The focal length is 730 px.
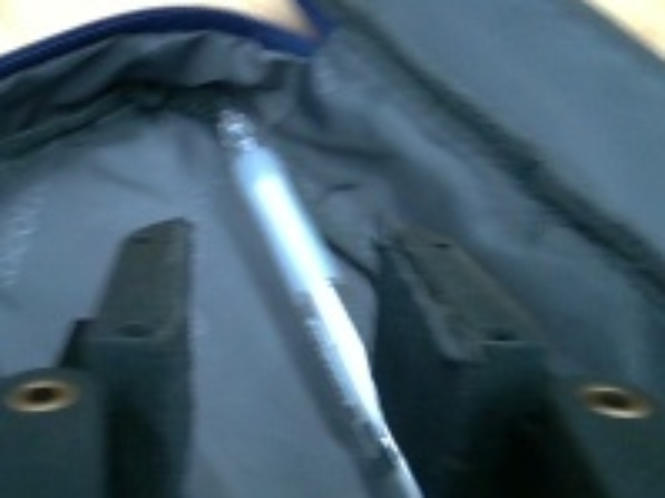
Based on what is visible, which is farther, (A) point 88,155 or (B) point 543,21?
(B) point 543,21

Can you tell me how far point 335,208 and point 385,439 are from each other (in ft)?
0.193

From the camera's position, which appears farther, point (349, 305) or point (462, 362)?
point (349, 305)

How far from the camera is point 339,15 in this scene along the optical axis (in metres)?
0.186

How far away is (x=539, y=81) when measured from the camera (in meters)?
0.198

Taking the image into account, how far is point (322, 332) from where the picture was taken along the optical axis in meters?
0.168

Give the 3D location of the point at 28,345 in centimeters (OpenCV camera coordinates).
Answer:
(-6.7, 2.1, 15.1)

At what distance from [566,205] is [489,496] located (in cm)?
9.4

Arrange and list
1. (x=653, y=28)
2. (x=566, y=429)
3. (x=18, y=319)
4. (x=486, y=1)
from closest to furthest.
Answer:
(x=566, y=429) < (x=18, y=319) < (x=486, y=1) < (x=653, y=28)

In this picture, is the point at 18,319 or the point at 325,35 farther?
the point at 325,35

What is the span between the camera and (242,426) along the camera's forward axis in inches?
6.04

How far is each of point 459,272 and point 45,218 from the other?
0.116m

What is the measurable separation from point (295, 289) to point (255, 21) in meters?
0.068

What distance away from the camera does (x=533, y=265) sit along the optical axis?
16.4 centimetres

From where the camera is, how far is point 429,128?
17.4 cm

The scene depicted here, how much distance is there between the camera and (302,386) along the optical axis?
0.161m

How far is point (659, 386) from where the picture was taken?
0.510ft

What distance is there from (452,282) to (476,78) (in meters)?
0.113

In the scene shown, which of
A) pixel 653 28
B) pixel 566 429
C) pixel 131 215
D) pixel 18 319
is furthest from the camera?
pixel 653 28

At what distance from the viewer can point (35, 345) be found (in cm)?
15.1

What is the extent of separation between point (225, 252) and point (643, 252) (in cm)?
8.9

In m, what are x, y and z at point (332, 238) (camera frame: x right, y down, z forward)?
(-0.001, -0.002, 0.181)

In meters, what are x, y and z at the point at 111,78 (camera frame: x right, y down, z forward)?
(-0.055, -0.043, 0.177)
